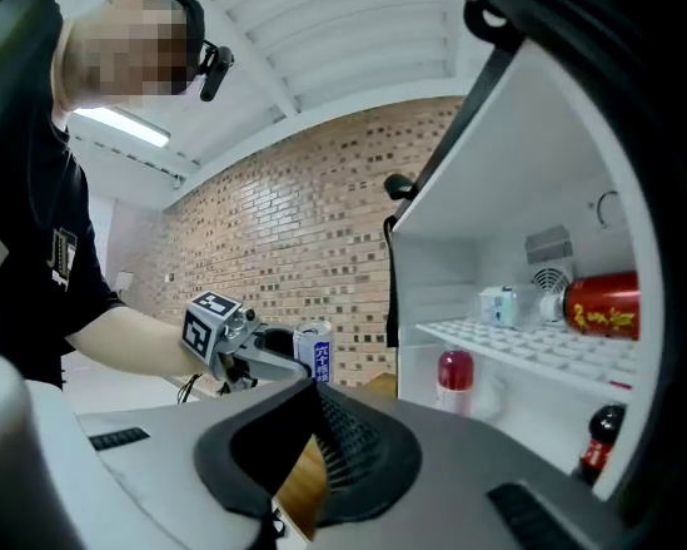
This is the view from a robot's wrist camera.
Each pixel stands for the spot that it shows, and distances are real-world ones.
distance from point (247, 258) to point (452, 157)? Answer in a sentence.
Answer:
The distance of point (247, 258) from point (452, 157) is about 62.3 in.
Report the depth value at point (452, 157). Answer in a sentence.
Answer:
The range from the camera to point (452, 157) is 6.3 in.
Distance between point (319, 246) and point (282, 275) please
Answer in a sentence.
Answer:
The 3D distance between point (319, 246) and point (282, 275) comes to 14.1 in.
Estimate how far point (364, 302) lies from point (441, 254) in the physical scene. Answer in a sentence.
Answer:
Point (441, 254) and point (364, 302) are 30.8 in apart.
